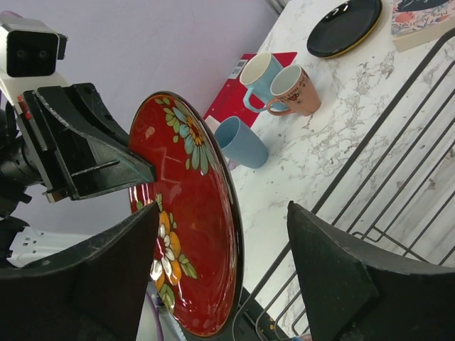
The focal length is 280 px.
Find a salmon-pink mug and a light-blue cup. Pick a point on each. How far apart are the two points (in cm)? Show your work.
Salmon-pink mug: pixel (293, 89), depth ≈ 48.6 cm
Light-blue cup: pixel (240, 145), depth ≈ 52.3 cm
Difference in the image plane ≈ 13.1 cm
Depth difference = 52.3 - 48.6 = 3.7 cm
Straight-line distance = √(difference in the image plane² + depth difference²) = √(13.1² + 3.7²) = 13.6 cm
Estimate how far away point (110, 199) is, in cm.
80.3
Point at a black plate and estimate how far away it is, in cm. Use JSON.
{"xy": [342, 30], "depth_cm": 56.6}
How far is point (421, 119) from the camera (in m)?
0.386
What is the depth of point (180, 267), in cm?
20.5
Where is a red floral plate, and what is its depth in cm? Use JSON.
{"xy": [196, 273], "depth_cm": 18.6}
